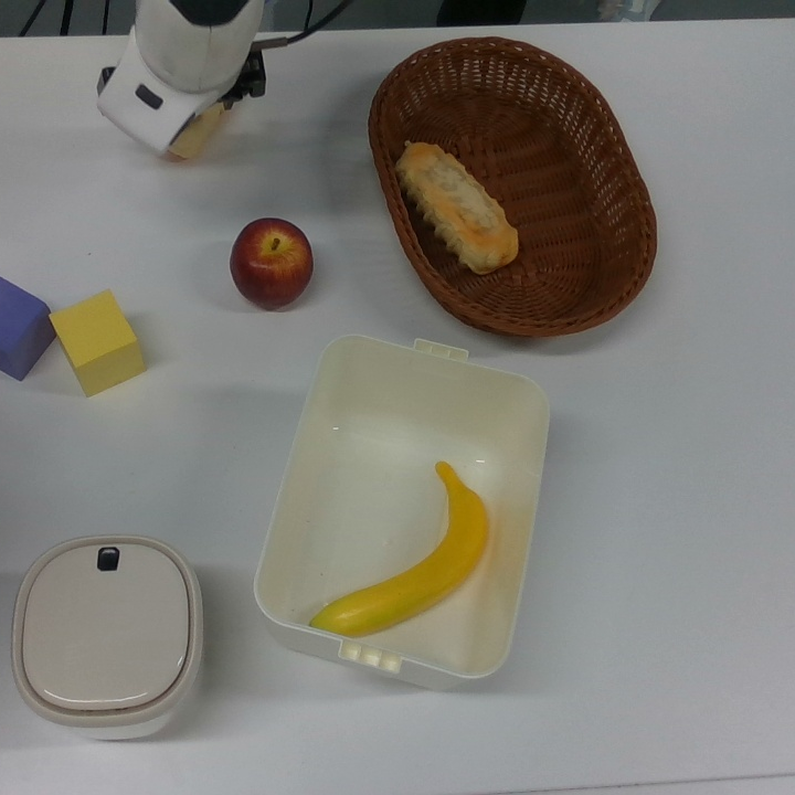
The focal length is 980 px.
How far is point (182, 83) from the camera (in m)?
0.74
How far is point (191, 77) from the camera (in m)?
0.73
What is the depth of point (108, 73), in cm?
85.1
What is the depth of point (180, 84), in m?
0.75
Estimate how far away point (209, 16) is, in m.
0.63
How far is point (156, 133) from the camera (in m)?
0.77
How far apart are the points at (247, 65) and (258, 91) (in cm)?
4.5
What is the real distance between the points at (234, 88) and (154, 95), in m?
0.18
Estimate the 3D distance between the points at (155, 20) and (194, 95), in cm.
10.4
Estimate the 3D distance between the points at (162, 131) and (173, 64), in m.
0.06
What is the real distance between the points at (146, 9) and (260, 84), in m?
0.24
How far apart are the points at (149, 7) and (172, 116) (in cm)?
11.9
